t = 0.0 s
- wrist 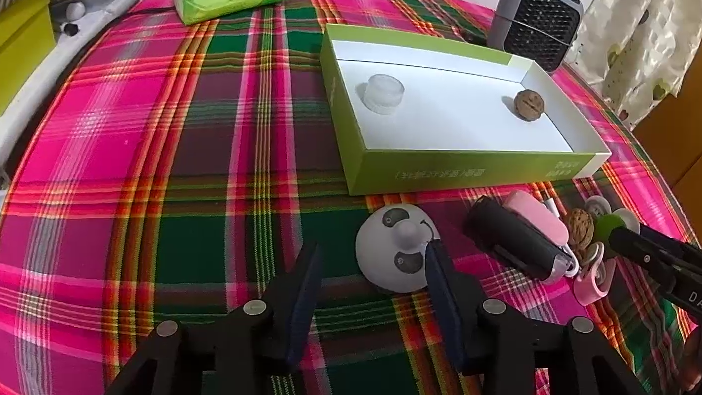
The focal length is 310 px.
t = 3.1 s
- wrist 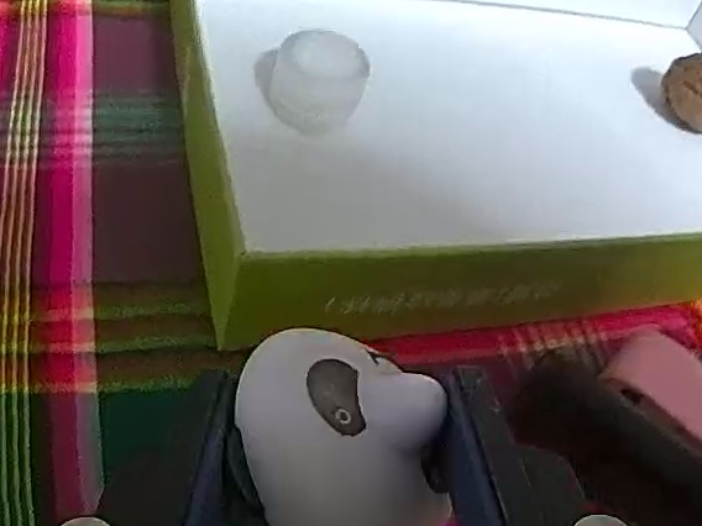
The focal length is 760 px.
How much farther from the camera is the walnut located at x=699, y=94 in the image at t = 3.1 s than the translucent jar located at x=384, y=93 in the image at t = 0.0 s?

5.4 cm.

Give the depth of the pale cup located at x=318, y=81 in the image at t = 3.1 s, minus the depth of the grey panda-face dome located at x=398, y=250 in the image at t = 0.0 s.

7.7 cm.

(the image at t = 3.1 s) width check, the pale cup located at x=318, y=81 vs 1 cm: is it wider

Yes.

